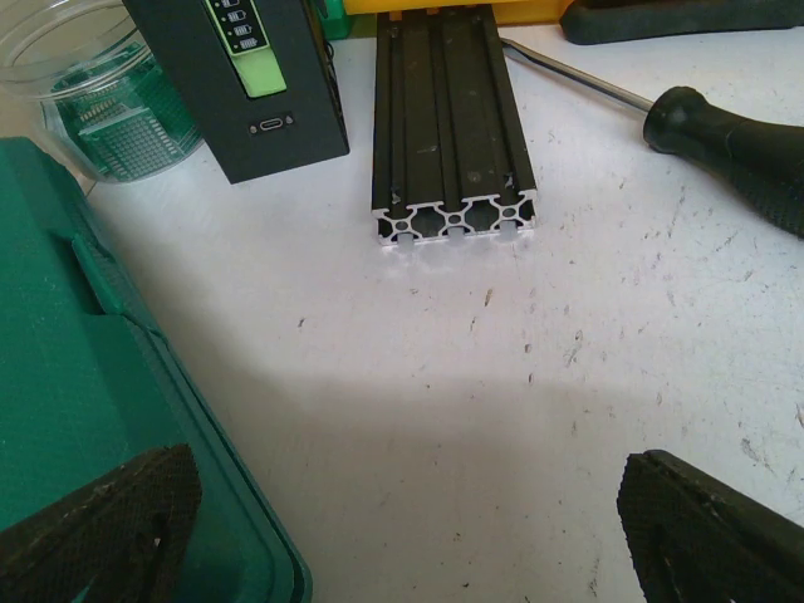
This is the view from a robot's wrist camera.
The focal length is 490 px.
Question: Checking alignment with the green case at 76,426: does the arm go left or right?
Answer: left

